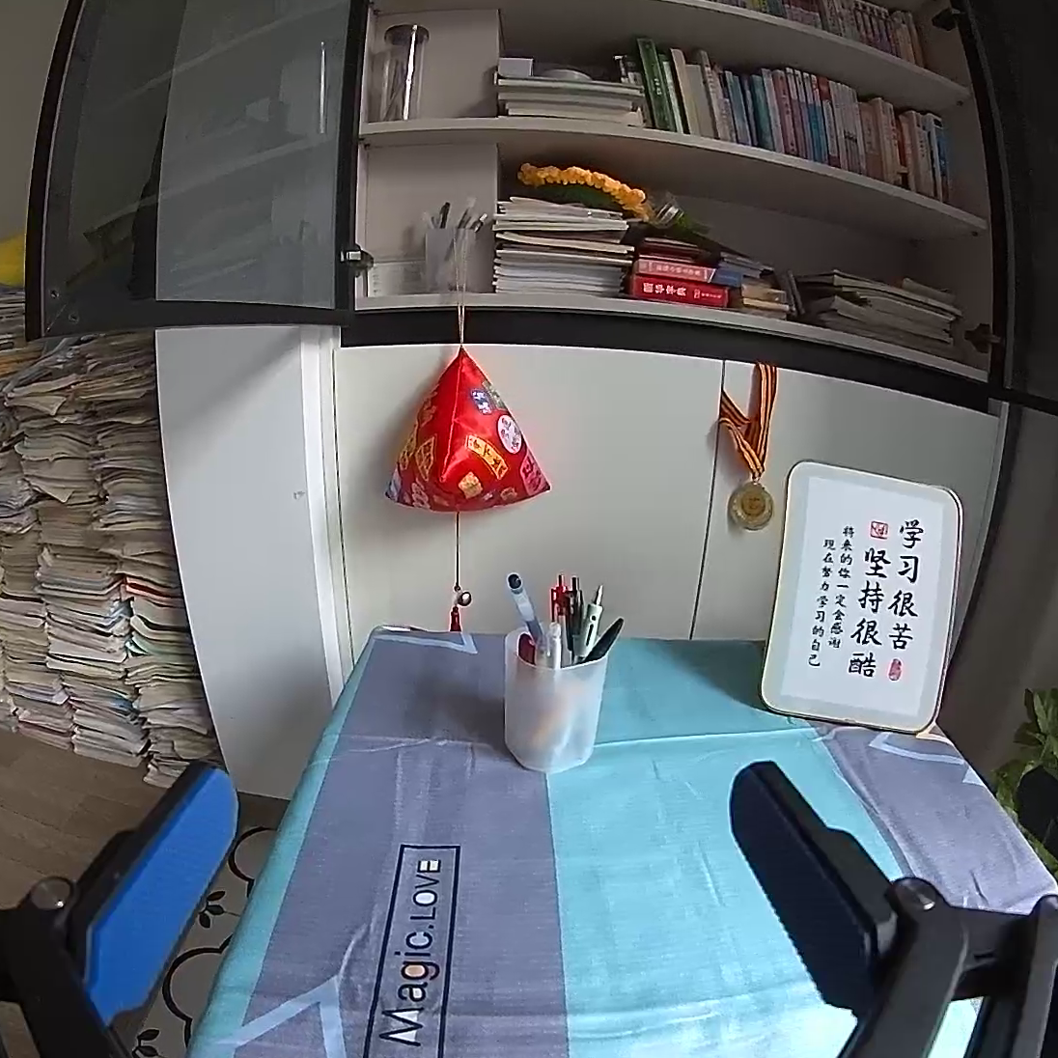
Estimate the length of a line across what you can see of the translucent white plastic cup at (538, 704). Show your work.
Real span ≈ 7.0 cm
Endpoints: (505, 700), (598, 713)
Apparent span = √((598 − 505)² + (713 − 700)²) = 94 px
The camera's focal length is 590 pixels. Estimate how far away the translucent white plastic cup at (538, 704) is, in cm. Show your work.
Distance from the camera = focal length × real span ÷ apparent span = 590 × 7.0 ÷ 94 = 43.9 cm
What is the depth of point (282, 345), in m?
0.666
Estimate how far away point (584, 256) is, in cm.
70.1
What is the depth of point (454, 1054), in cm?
22.7
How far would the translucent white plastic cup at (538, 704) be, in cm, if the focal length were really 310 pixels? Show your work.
Distance from the camera = focal length × real span ÷ apparent span = 310 × 7.0 ÷ 94 = 23.1 cm
